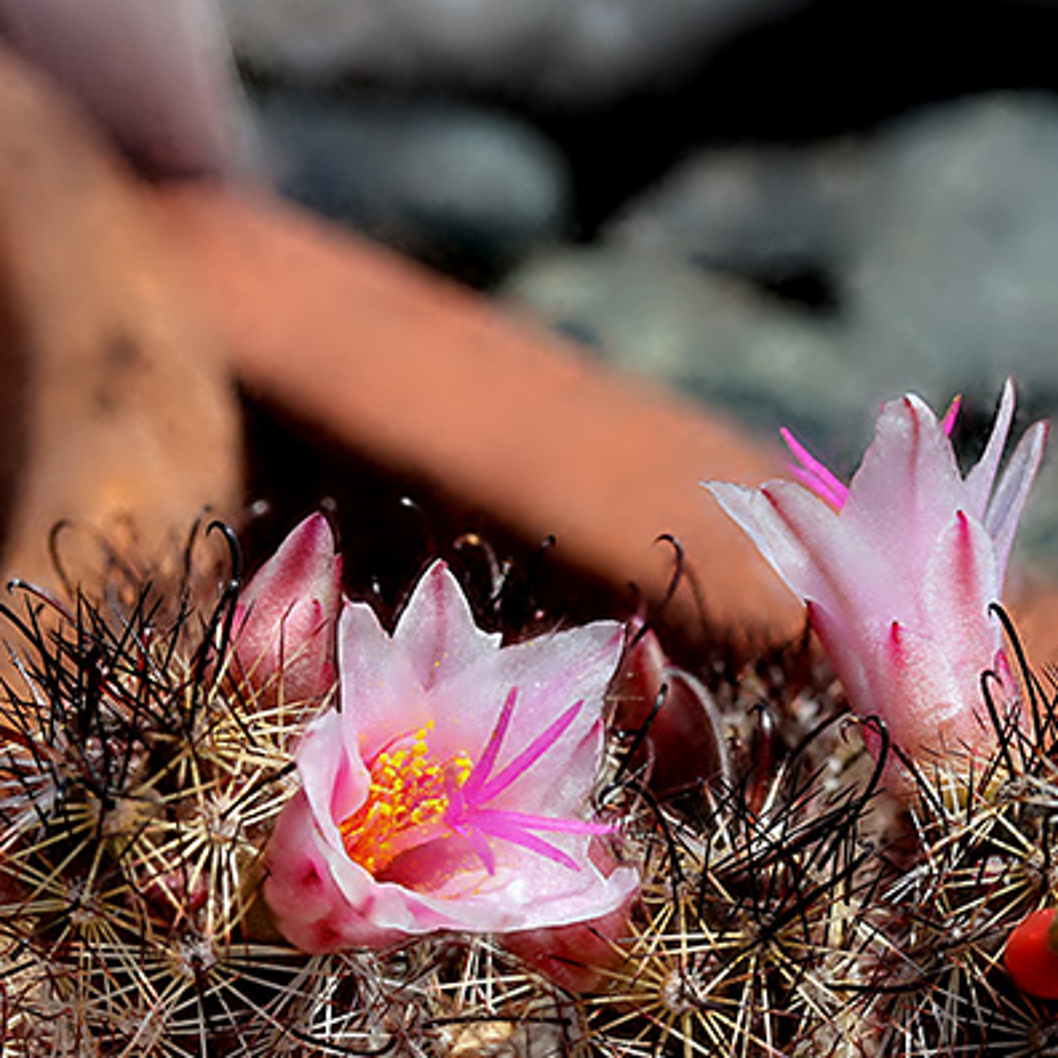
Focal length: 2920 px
- is the yellow stamen further away than 90 mm from cam
- yes
- Can you tell how far the pink cactus flower located at x=450, y=784 is from the camera, in mm?
- approximately 170 mm
- The point at x=490, y=797 is how far from the camera, in mm?
- approximately 168 mm
- What's the camera depth reading for the point at x=410, y=1035, in mm?
- approximately 171 mm
